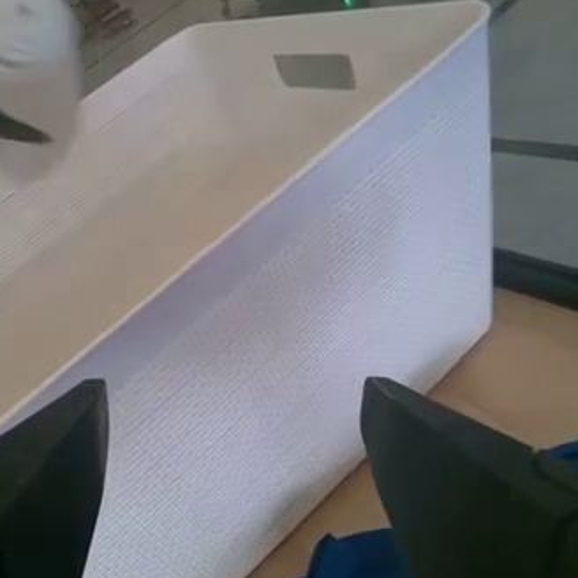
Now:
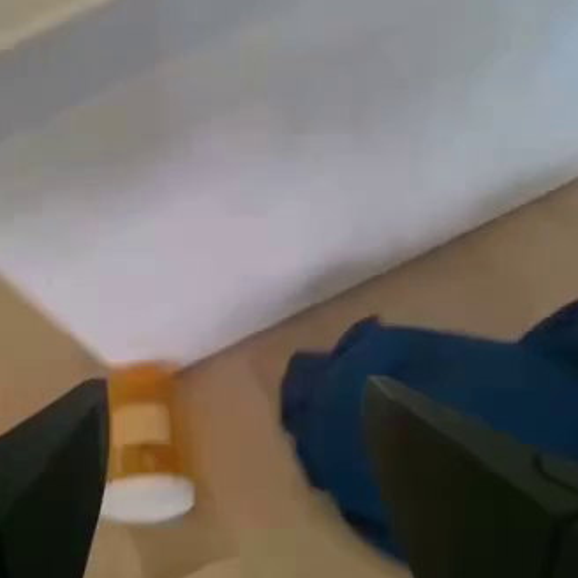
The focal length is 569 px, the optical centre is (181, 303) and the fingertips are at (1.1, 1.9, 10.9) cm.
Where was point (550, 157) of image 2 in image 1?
[430, 347]
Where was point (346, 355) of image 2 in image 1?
[316, 576]
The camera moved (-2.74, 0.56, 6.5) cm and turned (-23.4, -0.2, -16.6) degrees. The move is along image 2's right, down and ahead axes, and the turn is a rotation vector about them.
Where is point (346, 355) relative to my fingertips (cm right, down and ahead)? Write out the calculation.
In image 1: (316, 576)
Lens distortion: small
Corrected for the turn = (316, 576) rotated by (23.4, 0.2, 16.6) degrees = (260, 352)
Shift in x = 260 - 346 = -86 px
Pixels from centre = 260 - 181 = 79 px
Depth = (focal length * move right - pixels from centre * move ahead) / shift = (569 * (-2.74) - 79 * 6.5) / (-86) = (-1559.06 - 513.5) / (-86) = -2072.56 / (-86) = 24.1 cm
Right of the camera = (x - centre x) * depth / focal length = (346 - 181) * 24.1 / 569 = 7.0 cm
Down from the camera = (y - centre y) * depth / focal length = (355 - 303) * 24.1 / 569 = 2.2 cm
Offset = (right, down, depth) - fingertips = (7.0, 2.2, 24.1) - (1.1, 1.9, 10.9) = (5.9, 0.3, 13.2) cm
Would closing now pinch that exact spot? no
